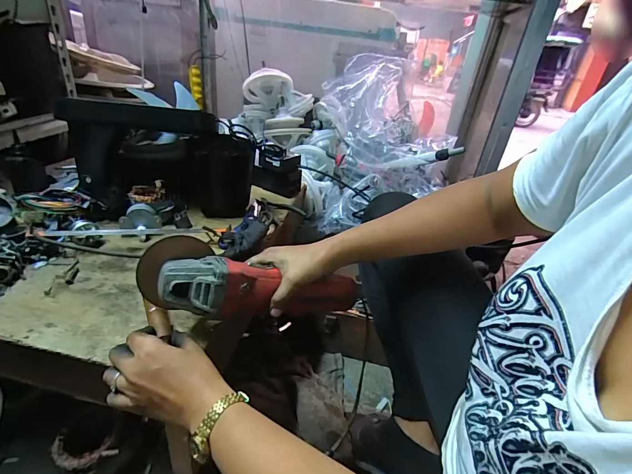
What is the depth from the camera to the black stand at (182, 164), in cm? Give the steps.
Edges: (70, 150), (252, 164)
True size parallel to the image plane ≈ 34.7 cm
Size in the image = √((252 - 70)² + (164 - 150)²) = 183 px
Focal length ≈ 360 px
Distance = focal length · true size / size in the image = 360 · 34.7 / 183 = 68.3 cm
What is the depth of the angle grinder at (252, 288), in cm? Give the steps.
Edges: (137, 263), (351, 307)
True size parallel to the image plane ≈ 28.3 cm
Size in the image = √((351 - 137)² + (307 - 263)²) = 218 px
Distance = focal length · true size / size in the image = 360 · 28.3 / 218 = 46.7 cm
